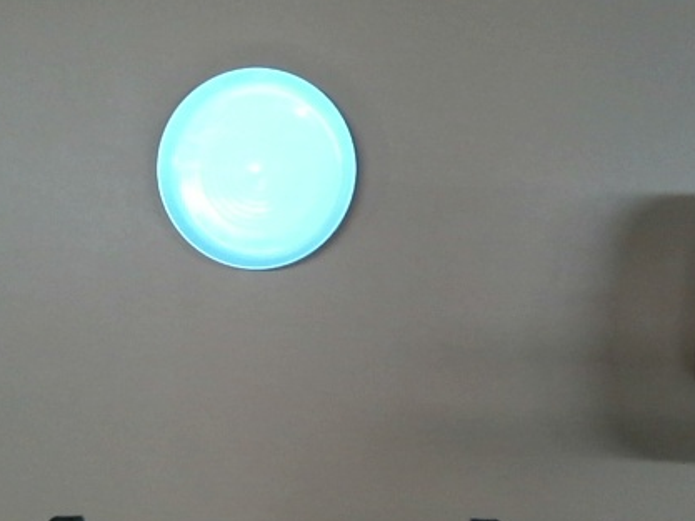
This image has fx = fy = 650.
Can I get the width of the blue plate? 7.3 inches
